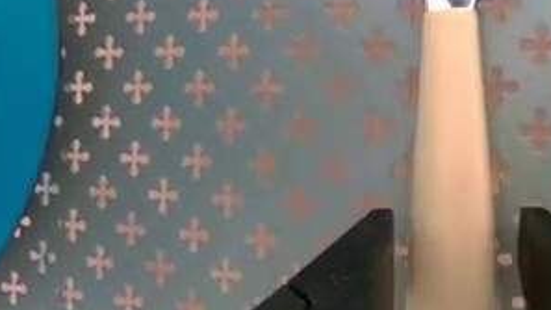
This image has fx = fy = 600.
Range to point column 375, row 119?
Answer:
117 mm
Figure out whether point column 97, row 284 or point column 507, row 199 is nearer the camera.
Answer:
Point column 507, row 199
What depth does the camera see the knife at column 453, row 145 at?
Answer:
105 mm
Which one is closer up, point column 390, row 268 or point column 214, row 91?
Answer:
Point column 390, row 268
